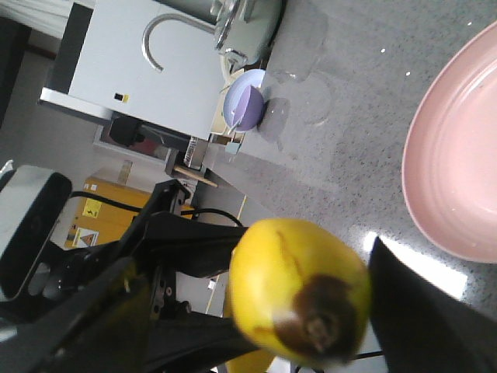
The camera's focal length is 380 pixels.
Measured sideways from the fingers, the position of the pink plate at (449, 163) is 17.7 cm to the right.
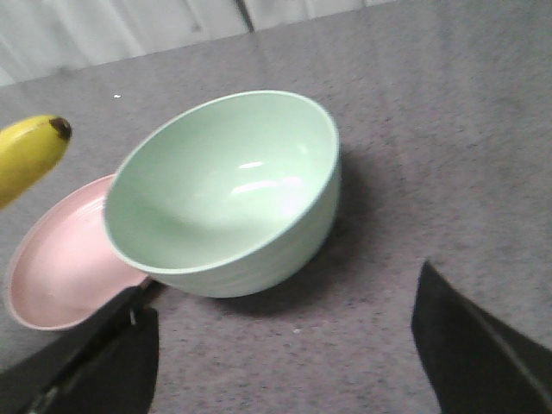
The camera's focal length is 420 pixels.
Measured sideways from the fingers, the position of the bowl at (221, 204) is 5.7 cm to the left.
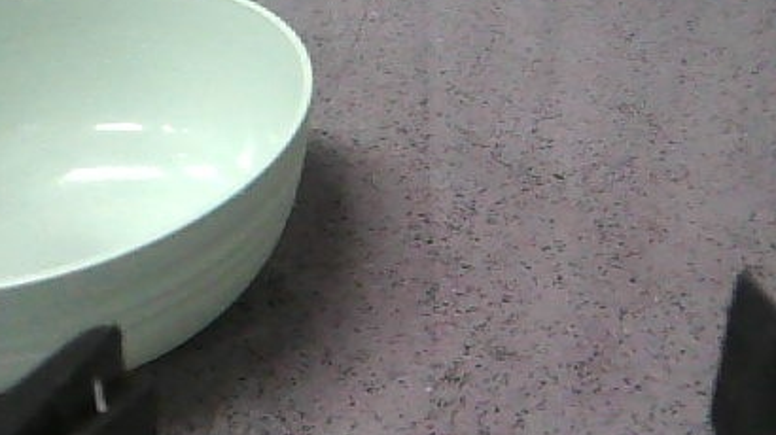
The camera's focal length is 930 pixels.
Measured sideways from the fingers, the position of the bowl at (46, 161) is 16.8 cm to the left.
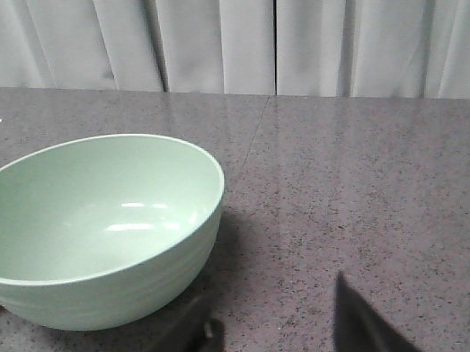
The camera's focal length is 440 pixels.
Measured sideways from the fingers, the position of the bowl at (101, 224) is 16.3 cm to the left.
